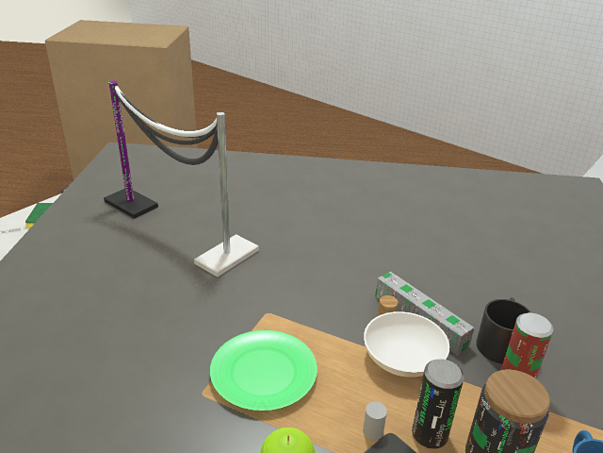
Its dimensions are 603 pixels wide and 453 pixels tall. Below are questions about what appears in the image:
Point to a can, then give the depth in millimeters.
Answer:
[528,343], 864 millimeters

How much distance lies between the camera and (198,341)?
100.5cm

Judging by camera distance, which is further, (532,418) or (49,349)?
(49,349)

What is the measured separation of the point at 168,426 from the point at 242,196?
26.82 inches

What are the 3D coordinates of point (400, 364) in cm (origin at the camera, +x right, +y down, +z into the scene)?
(16.6, 23.0, 96.8)

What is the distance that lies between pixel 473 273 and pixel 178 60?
4.944 feet

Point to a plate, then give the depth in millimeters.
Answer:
[263,370], 948 millimeters

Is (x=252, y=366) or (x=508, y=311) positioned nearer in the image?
(x=252, y=366)

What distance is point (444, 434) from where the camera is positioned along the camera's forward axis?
819mm

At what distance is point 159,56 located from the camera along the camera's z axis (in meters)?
2.087

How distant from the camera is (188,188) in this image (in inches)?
57.27

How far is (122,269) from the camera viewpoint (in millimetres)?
1169

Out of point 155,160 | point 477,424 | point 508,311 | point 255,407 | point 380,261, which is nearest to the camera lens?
point 477,424

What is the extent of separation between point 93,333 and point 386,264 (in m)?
0.585

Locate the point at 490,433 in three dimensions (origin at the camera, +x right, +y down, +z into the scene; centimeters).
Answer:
(24.6, 26.9, 75.4)

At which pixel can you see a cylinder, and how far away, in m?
(374, 420), 0.824 m

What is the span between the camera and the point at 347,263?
120.8 cm

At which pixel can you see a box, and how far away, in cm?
(426,310), 102.4 cm

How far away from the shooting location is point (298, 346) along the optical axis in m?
0.984

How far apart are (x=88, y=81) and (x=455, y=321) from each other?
172.9cm

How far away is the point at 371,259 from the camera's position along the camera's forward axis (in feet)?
4.019
